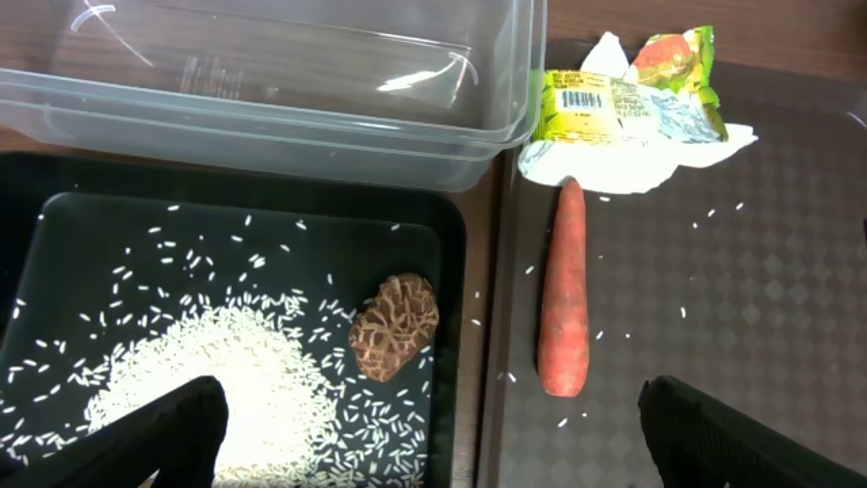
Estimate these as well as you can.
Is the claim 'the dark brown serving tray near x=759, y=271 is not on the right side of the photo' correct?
No

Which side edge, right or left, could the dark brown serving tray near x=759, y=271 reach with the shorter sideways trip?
Right

